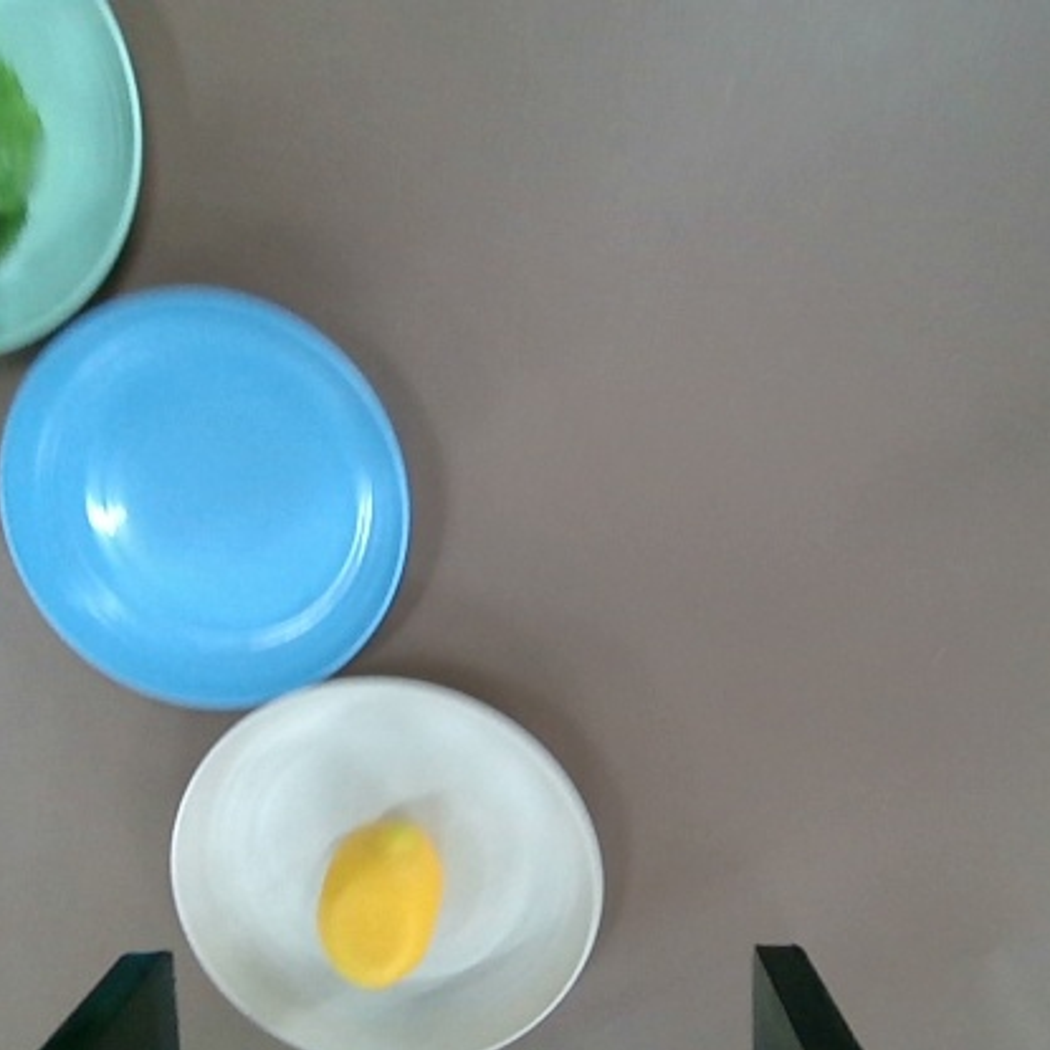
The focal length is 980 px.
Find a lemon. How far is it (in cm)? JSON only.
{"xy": [385, 874], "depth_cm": 47.1}
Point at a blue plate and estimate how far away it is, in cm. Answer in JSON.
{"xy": [206, 499], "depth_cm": 48.4}
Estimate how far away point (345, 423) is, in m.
0.466
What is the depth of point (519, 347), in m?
0.460
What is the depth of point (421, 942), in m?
0.475
